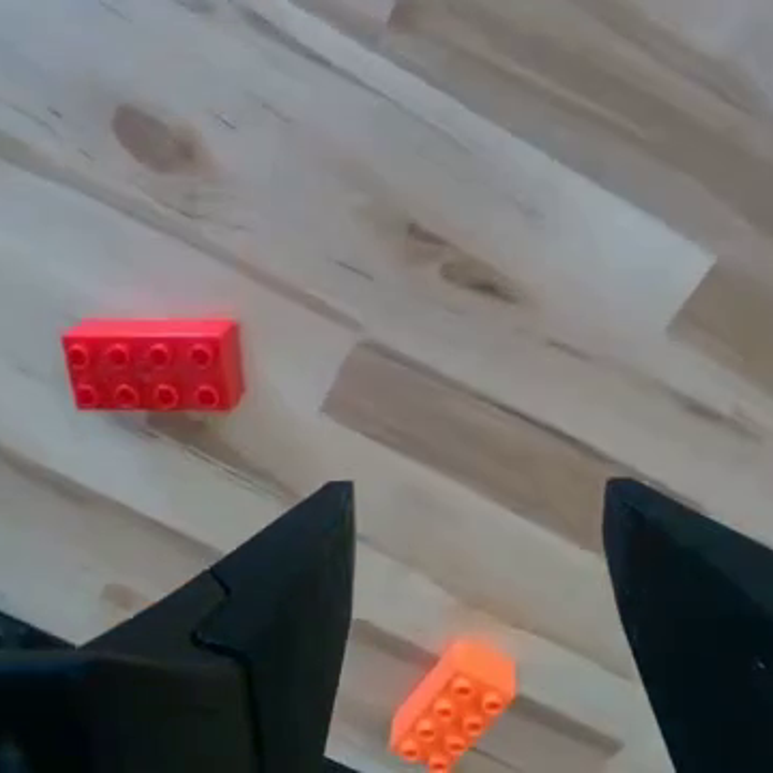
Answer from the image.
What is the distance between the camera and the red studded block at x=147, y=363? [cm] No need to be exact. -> approximately 27 centimeters
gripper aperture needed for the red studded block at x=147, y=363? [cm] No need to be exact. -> approximately 4 centimeters
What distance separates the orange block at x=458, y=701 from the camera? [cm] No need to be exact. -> approximately 32 centimeters
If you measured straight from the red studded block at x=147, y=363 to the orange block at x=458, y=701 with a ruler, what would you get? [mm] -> approximately 205 millimeters
